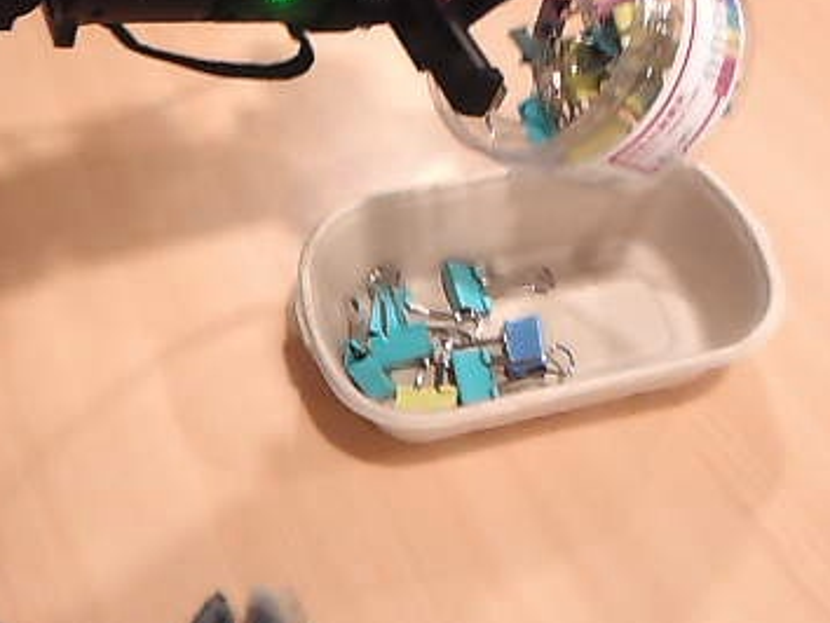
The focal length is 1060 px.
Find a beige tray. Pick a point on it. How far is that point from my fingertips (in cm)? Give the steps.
Where the fingertips would meet: at (230, 619), depth ≈ 9.6 cm
Beige tray: at (669, 279), depth ≈ 48.0 cm
Forward = object depth − fingertip depth = 48.0 − 9.6 = 38.4 cm
Right of the fingertips ≈ 16.2 cm
Down from the fingertips ≈ -0.3 cm
Straight-line distance = √(forward² + right² + down²) = √(38.4² + 16.2² + (-0.3)²) = 41.7 cm
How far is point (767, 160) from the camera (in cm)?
53.0
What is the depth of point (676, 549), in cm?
40.9
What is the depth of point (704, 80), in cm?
36.3
